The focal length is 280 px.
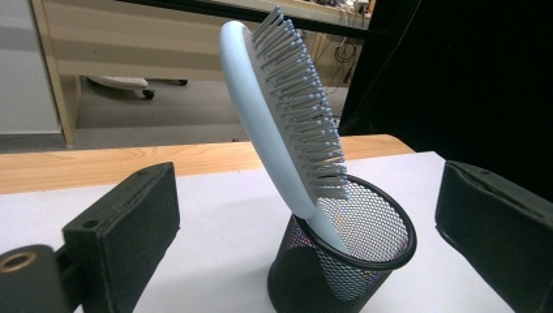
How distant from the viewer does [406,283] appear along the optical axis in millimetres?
277

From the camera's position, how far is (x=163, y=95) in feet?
6.027

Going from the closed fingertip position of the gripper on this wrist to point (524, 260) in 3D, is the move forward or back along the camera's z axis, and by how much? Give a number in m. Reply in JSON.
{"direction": "back", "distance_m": 0.049}

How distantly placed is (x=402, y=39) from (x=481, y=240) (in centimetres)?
135.6

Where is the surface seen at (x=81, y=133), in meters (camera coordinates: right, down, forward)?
(-0.933, -0.109, 1.339)

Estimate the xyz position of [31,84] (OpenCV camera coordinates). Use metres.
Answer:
(-0.926, -0.273, 1.059)

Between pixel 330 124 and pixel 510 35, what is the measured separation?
131.2 cm

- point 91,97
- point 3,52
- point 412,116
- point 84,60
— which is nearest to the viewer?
point 3,52

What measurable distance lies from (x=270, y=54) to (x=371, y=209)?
0.158m

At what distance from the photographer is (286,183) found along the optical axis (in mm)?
141

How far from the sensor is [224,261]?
0.831 feet

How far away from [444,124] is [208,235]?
1352 millimetres

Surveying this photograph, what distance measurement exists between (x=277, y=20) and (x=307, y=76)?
1.14 inches

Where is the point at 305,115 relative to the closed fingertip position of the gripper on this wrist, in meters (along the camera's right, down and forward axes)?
(0.004, -0.026, 0.017)

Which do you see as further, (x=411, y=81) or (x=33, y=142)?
(x=411, y=81)

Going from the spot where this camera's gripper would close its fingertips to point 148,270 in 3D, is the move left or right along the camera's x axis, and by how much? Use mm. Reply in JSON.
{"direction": "left", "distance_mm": 43}

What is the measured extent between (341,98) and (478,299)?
63.85 inches

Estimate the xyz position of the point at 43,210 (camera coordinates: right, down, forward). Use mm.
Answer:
(-212, 49, 254)

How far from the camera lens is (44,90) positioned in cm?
108.9

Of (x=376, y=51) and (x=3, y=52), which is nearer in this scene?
(x=3, y=52)

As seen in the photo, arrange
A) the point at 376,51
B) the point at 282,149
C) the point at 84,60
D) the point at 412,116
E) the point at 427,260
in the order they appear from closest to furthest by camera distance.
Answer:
the point at 282,149 < the point at 427,260 < the point at 84,60 < the point at 376,51 < the point at 412,116

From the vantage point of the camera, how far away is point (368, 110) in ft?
4.644

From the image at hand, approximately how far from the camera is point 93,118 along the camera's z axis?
57.64 inches

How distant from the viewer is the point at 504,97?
3.541 feet

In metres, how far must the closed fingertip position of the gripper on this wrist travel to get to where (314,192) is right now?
0.043

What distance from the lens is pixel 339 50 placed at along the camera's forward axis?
1.563 m

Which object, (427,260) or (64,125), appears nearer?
(427,260)
